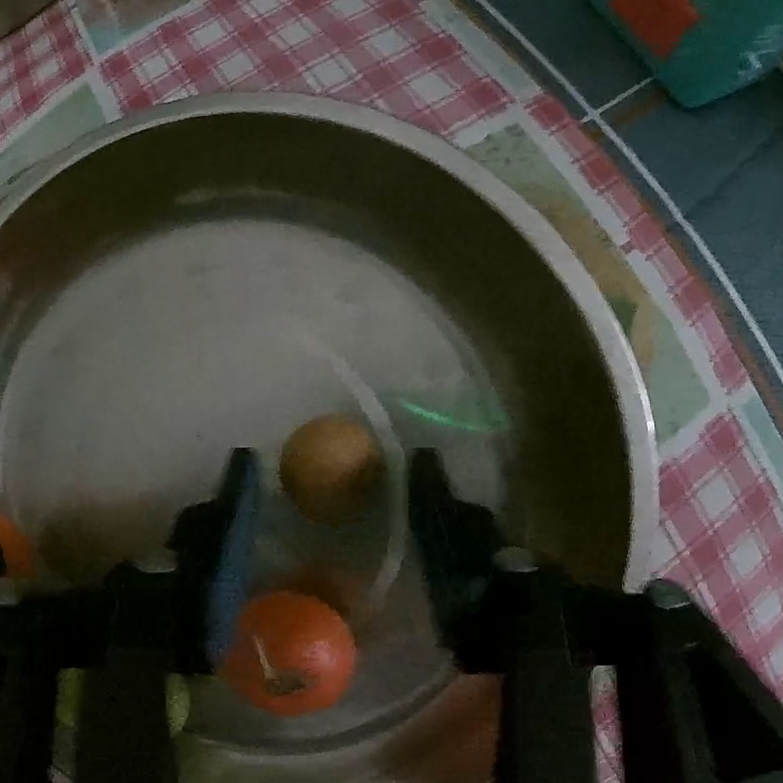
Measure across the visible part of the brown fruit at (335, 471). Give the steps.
True size ≈ 2.8 cm
Endpoints: (302, 426), (362, 507)
Size in the image = √((362 − 302)² + (507 − 426)²) = 101 px
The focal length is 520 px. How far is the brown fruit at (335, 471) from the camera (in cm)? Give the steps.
Depth = focal length × true size ÷ size in the image = 520 × 2.8 ÷ 101 = 14.4 cm
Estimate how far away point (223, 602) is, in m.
0.08
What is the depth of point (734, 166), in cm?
14.5
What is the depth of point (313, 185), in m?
0.15
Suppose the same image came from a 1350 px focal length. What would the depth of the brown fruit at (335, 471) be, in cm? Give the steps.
Depth = focal length × true size ÷ size in the image = 1350 × 2.8 ÷ 101 = 37.4 cm
